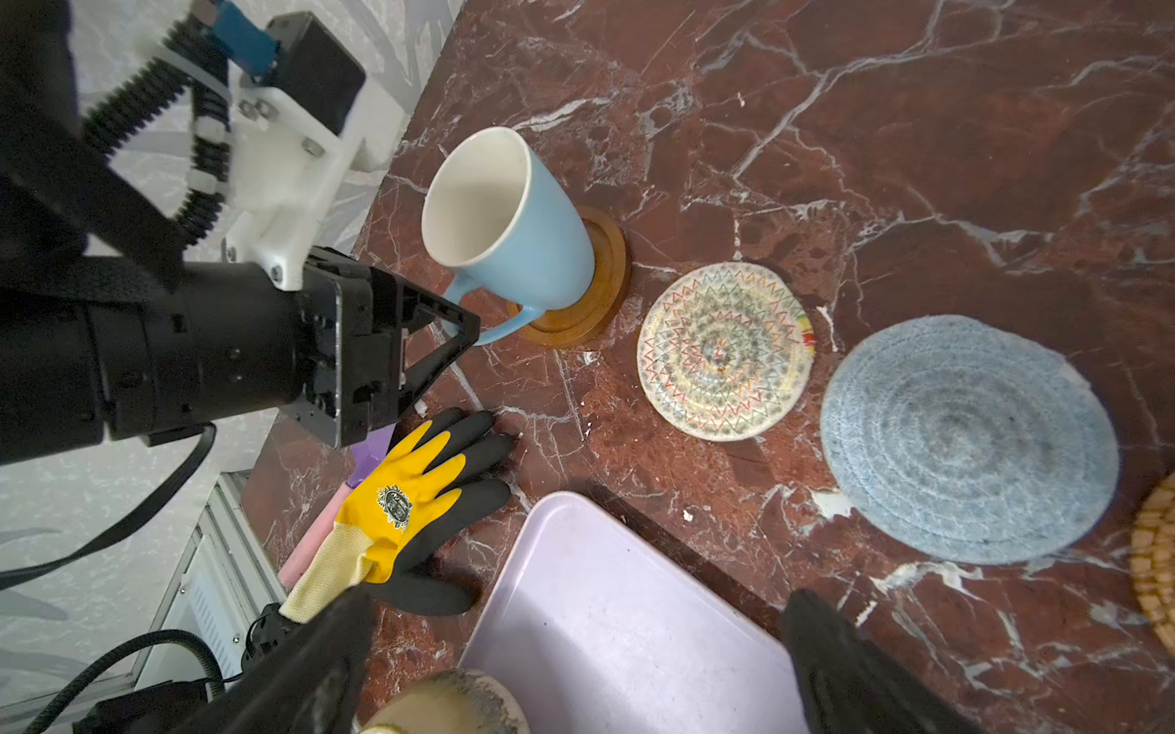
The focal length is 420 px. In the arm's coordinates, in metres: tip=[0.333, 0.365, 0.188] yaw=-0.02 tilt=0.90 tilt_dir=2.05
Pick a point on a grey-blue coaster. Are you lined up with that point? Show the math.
Grey-blue coaster: at (965, 438)
Spot straight below the gripper: (723, 541)
Gap right in the image: about 0.116 m
Gap up in the image: about 0.047 m
Image right, in the arm's axes = (cos(yaw), sin(yaw)) = (cos(-0.02), sin(-0.02)) = (1.000, -0.020)
Image up, in the arm's axes = (-sin(yaw), cos(yaw)) = (0.020, 1.000)
Move = gap right * image right + gap up * image up = 0.116 * (1.000, -0.020) + 0.047 * (0.020, 1.000) = (0.117, 0.045) m
Goal = tip + move = (0.333, 0.365) + (0.117, 0.045) = (0.450, 0.410) m
Length of the move = sqrt(0.117^2 + 0.045^2) = 0.125 m
Lined up (within 0.02 m)? 0.125 >= 0.02, so no
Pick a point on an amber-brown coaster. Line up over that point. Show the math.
Amber-brown coaster: at (604, 279)
Spot straight below the gripper: (723, 541)
Gap right in the image: about -0.065 m
Gap up in the image: about 0.169 m
Image right, in the arm's axes = (cos(yaw), sin(yaw)) = (cos(-0.02), sin(-0.02)) = (1.000, -0.020)
Image up, in the arm's axes = (-sin(yaw), cos(yaw)) = (0.020, 1.000)
Move = gap right * image right + gap up * image up = -0.065 * (1.000, -0.020) + 0.169 * (0.020, 1.000) = (-0.062, 0.170) m
Goal = tip + move = (0.333, 0.365) + (-0.062, 0.170) = (0.271, 0.535) m
Length of the move = sqrt((-0.062)^2 + 0.170^2) = 0.181 m
Lined up to begin with (within 0.02 m)? 0.181 >= 0.02, so no
